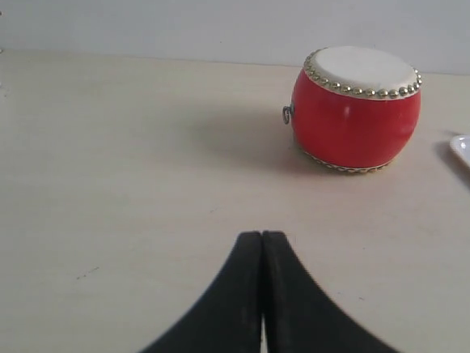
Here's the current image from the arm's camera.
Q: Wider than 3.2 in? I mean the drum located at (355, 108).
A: yes
